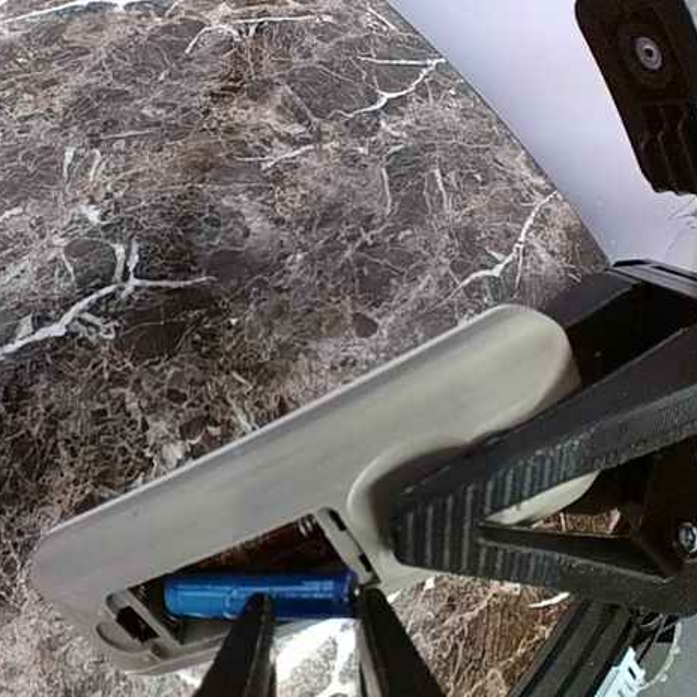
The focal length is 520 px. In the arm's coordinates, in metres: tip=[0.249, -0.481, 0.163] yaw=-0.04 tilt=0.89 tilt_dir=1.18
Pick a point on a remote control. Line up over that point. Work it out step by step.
Remote control: at (332, 442)
Spot straight below the gripper: (316, 611)
Error right in the picture ≈ -0.002 m
Error up in the picture ≈ 0.032 m
Picture right, in the arm's axes = (cos(yaw), sin(yaw)) = (cos(-0.04), sin(-0.04)) = (0.999, -0.040)
Picture up, in the arm's axes = (-sin(yaw), cos(yaw)) = (0.040, 0.999)
Move = error right × picture right + error up × picture up = -0.002 × (0.999, -0.040) + 0.032 × (0.040, 0.999) = (-0.001, 0.032) m
New position = tip + move = (0.249, -0.481) + (-0.001, 0.032) = (0.248, -0.449) m
Length of the move = √((-0.001)² + 0.032²) = 0.032 m
Lined up to begin with (within 0.02 m)? 0.032 ≥ 0.02, so no
